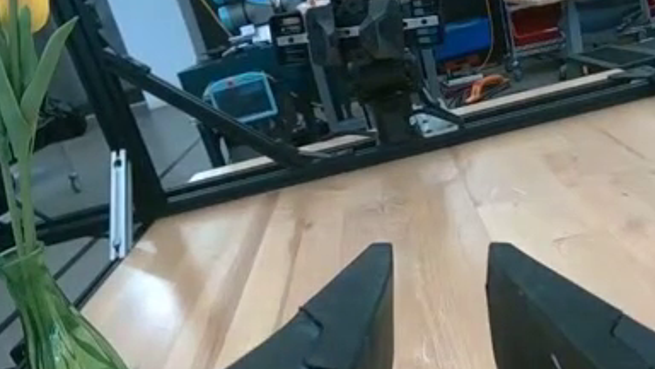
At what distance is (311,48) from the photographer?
0.580m

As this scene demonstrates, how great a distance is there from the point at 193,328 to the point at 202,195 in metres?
0.329

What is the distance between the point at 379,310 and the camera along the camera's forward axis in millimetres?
78

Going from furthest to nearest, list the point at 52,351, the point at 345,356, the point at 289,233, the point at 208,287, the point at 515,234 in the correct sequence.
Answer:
the point at 289,233
the point at 208,287
the point at 515,234
the point at 52,351
the point at 345,356

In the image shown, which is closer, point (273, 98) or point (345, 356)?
point (345, 356)

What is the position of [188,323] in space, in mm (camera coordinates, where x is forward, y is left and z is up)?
(512, 122, -123)

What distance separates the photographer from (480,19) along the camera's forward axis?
13.829 ft

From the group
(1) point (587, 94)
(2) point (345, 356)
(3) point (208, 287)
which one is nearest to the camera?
(2) point (345, 356)

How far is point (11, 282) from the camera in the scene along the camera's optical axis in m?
0.397

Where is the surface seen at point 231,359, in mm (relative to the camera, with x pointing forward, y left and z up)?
(438, 72, -134)

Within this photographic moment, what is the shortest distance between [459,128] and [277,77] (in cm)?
212.5

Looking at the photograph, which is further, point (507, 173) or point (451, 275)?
point (507, 173)

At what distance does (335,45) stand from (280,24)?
0.073 m

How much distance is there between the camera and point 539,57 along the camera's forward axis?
4.159 metres

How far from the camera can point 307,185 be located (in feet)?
2.519

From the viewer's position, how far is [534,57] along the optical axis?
13.693ft

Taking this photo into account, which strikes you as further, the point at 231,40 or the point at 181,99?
the point at 231,40

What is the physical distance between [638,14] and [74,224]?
357.6 centimetres

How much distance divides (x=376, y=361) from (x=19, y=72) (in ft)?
1.162

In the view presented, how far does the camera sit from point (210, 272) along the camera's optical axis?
0.599 meters

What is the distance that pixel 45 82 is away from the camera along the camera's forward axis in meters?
0.367

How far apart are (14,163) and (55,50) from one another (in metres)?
0.090

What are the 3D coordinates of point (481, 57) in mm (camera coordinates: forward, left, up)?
(4288, -1240, 1019)
